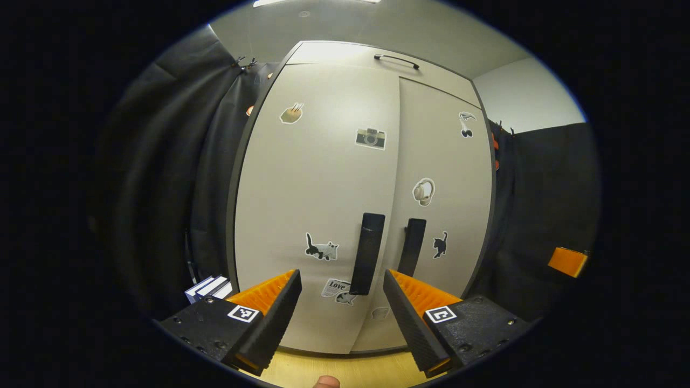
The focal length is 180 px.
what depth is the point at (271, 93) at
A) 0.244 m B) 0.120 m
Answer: A
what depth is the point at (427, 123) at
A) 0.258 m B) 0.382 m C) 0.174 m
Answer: A
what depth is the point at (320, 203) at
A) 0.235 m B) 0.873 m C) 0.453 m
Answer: A
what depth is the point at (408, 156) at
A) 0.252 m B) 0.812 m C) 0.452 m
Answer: A
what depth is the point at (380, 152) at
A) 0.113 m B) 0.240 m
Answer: B
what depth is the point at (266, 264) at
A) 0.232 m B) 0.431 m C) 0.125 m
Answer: A
